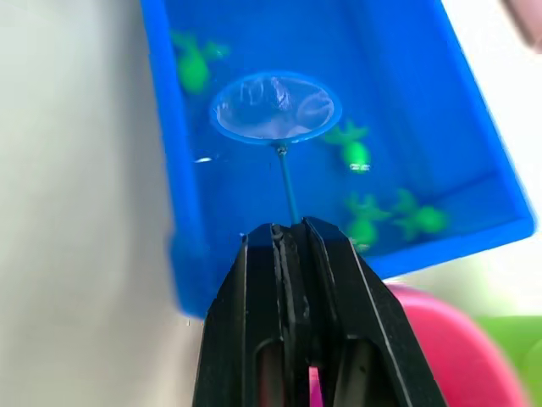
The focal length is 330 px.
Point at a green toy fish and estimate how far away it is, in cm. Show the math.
Location: (426, 220)
Edge pixels: (395, 208), (435, 233)
Span in pixels = √((435 − 395)² + (233 − 208)²) = 47 px
Physical span ≈ 3.2 cm
Distance from the camera = focal length × physical span / span in pixels = 330 × 3.2 / 47 = 22.5 cm
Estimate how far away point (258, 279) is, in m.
0.063
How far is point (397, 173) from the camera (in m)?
0.239
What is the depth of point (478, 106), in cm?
20.5
